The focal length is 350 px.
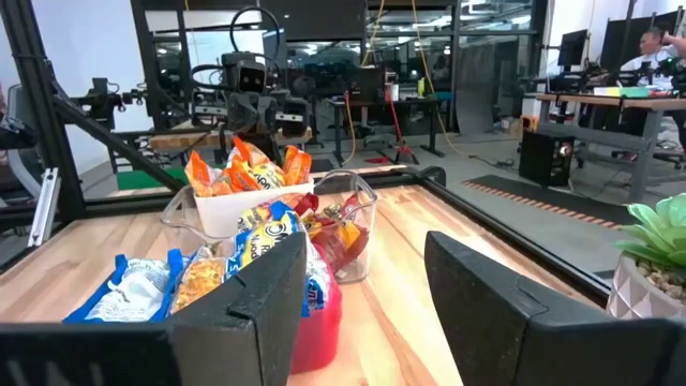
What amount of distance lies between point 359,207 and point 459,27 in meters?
5.370

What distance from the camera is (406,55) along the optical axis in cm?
484.3

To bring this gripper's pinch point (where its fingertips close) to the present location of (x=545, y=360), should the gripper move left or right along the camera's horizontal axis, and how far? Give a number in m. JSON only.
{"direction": "right", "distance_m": 0.022}

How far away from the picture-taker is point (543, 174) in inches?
134.99

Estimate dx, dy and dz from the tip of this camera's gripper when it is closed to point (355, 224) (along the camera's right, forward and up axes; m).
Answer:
(0.008, 0.320, -0.020)

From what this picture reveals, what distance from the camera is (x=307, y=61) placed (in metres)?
4.401

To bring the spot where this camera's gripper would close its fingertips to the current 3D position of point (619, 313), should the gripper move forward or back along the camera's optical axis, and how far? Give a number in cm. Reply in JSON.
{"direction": "forward", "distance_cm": 12.4}

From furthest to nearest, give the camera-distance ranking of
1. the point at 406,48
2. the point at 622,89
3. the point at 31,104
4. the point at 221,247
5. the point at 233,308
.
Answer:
the point at 406,48, the point at 622,89, the point at 31,104, the point at 221,247, the point at 233,308

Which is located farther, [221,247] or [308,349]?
[221,247]

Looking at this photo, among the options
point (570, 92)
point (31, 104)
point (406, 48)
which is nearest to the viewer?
point (31, 104)

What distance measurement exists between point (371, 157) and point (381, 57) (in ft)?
4.467

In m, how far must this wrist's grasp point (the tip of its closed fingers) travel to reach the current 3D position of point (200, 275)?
0.245

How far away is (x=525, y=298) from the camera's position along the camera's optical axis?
6.5cm

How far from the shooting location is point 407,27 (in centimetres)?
477.1

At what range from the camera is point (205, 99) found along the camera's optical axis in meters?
0.543

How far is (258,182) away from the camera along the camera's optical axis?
54.9cm

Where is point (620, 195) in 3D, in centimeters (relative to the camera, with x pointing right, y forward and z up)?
(244.3, 302.4, -2.3)

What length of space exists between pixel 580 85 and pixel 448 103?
2185 mm

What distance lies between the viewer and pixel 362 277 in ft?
1.468

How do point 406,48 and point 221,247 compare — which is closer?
point 221,247

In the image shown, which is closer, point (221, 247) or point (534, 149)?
point (221, 247)

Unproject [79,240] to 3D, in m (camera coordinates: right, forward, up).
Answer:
(-0.441, 0.588, -0.081)

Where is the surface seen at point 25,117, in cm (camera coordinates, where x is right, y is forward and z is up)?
(-56.7, 62.5, 13.6)

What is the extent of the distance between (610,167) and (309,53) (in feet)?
11.571

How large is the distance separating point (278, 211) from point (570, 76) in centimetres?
400.9

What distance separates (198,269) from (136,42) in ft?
14.054

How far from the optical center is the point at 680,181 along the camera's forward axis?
2.897 m
